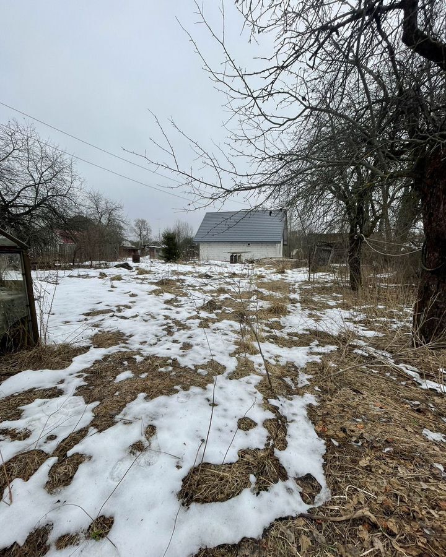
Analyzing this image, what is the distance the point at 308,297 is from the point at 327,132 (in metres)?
3.96

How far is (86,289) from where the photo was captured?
584cm

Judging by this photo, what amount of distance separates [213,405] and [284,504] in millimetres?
808

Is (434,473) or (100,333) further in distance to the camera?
(100,333)

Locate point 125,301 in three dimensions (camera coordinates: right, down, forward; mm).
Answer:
(-2232, 517, 4996)

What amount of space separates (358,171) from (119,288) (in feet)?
20.2

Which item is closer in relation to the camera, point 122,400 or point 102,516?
point 102,516

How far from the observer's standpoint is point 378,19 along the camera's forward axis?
2.28m

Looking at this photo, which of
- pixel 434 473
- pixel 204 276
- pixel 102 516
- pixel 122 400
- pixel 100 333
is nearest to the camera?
pixel 102 516

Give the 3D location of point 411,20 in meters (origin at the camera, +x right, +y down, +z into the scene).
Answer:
(1.89, -2.59, 2.19)

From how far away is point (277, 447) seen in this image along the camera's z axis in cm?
148

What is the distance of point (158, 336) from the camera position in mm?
3250

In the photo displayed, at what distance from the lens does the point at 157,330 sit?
3477 millimetres

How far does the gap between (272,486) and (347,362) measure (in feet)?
5.71

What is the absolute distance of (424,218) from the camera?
2.71 metres

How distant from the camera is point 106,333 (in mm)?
3205

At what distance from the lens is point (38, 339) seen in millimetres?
2627

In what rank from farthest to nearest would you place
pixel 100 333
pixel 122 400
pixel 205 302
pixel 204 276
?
pixel 204 276 > pixel 205 302 > pixel 100 333 > pixel 122 400

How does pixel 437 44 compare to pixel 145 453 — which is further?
pixel 437 44

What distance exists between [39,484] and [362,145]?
12.2 ft

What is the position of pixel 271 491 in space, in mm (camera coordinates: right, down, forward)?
(267, 1171, 1198)

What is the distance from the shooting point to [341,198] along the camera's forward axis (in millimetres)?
4102

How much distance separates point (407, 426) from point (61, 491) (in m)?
2.27
